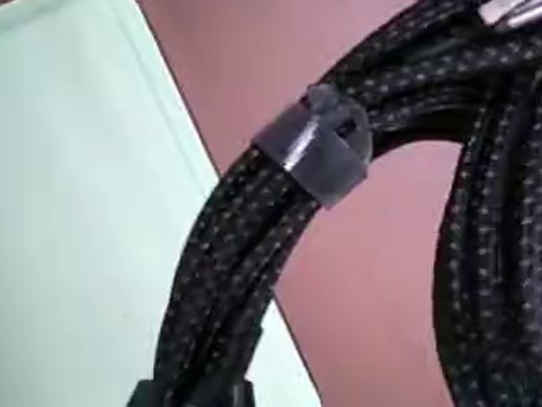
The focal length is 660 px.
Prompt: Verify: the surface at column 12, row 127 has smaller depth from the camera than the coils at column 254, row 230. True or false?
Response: false

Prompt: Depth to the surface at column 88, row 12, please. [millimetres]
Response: 394 mm

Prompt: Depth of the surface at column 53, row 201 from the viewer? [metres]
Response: 0.401 m

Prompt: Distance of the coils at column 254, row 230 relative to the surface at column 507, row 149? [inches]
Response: 1.9 in

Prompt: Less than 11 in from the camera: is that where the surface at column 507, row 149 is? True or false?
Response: true

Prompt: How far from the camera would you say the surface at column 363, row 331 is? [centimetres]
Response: 51.7 cm

